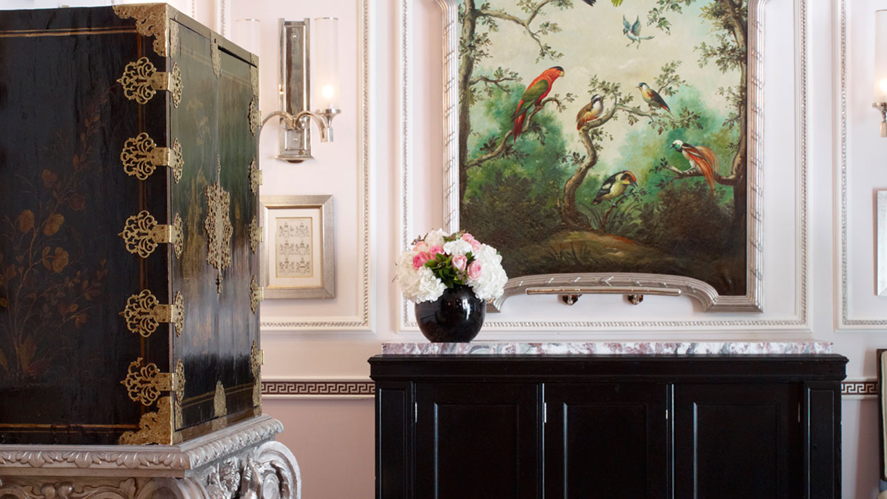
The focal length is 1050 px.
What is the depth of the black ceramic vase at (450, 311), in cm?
467.6
